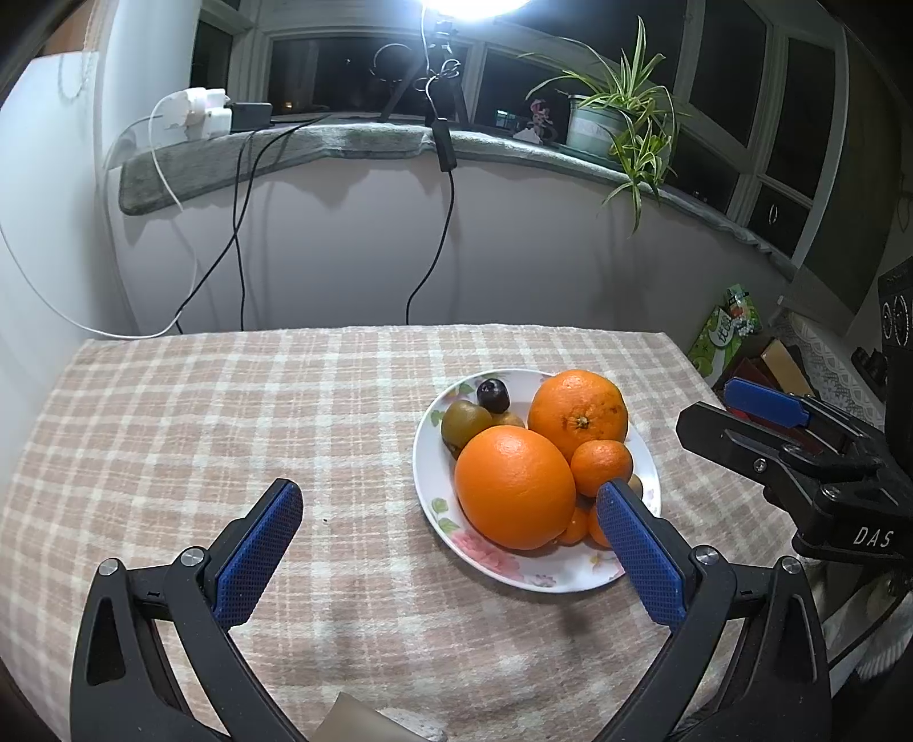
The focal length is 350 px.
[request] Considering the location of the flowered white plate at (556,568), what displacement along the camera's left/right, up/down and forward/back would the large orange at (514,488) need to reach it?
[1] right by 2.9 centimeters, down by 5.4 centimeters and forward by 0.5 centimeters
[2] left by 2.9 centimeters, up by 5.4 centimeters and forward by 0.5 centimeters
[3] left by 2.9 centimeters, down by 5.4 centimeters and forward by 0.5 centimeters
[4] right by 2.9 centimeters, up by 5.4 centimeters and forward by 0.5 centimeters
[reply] [1] right by 2.9 centimeters, down by 5.4 centimeters and forward by 0.5 centimeters
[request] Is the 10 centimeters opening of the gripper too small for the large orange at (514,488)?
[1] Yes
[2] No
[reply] [2] No
